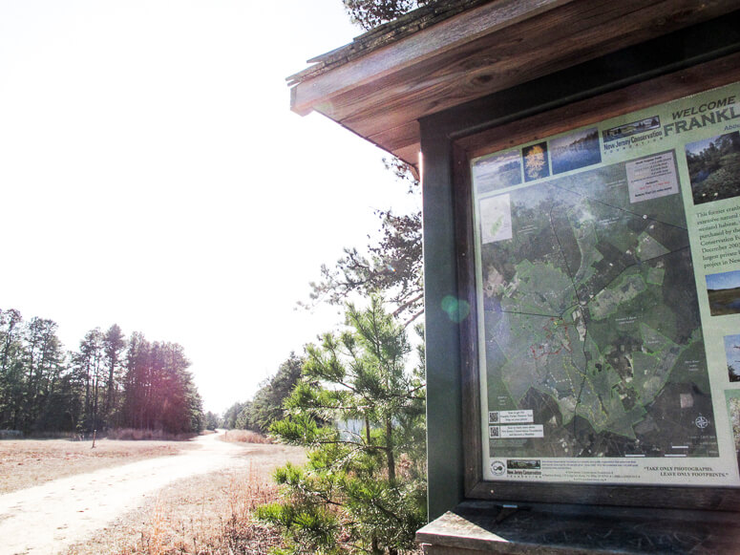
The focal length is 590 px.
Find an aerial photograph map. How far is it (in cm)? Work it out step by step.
Position in the image: (594, 323)
Endpoints: (557, 180), (628, 455)
Span in the image = sqrt((628 - 557)^2 + (455 - 180)^2) = 284 px
Real span ≈ 62.0 cm
Distance = focal length * real span / span in the image = 590 * 62.0 / 284 = 128.8 cm
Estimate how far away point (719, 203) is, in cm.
119.6
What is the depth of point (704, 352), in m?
1.153
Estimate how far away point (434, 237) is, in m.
1.542
